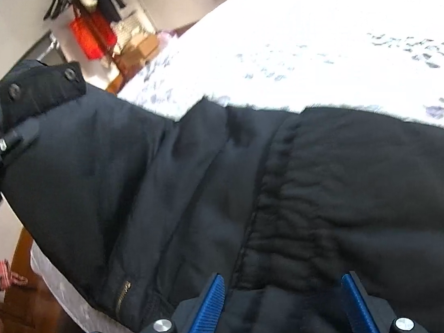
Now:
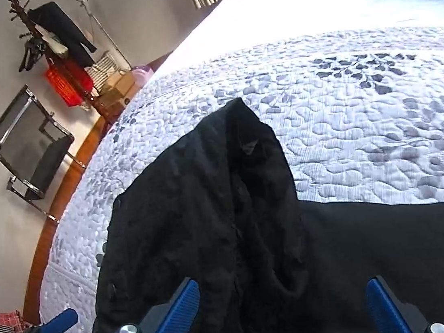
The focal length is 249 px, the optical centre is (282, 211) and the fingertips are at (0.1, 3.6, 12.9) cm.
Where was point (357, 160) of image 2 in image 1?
[413, 112]
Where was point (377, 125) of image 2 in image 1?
[428, 90]
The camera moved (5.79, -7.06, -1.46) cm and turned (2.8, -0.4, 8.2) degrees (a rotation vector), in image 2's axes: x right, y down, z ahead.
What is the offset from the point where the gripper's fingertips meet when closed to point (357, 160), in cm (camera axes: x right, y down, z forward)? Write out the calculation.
In image 1: (413, 112)
Lens distortion: too large to triangulate
Depth by eye ≈ 27.3 cm
Right of the camera ≈ 8.6 cm
Down from the camera ≈ -5.8 cm
Offset = (right, down, depth) - fingertips = (8.6, -5.8, 27.3) - (0.1, 3.6, 12.9) = (8.5, -9.4, 14.4) cm
Is that point where the fingertips would close? no
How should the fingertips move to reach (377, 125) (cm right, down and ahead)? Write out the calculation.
In image 1: (428, 90)
Lens distortion: too large to triangulate
Depth by eye ≈ 28.9 cm
Right of the camera ≈ 12.1 cm
Down from the camera ≈ -11.0 cm
Offset = (right, down, depth) - fingertips = (12.1, -11.0, 28.9) - (0.1, 3.6, 12.9) = (12.0, -14.6, 16.0) cm
Is that point where the fingertips would close? no
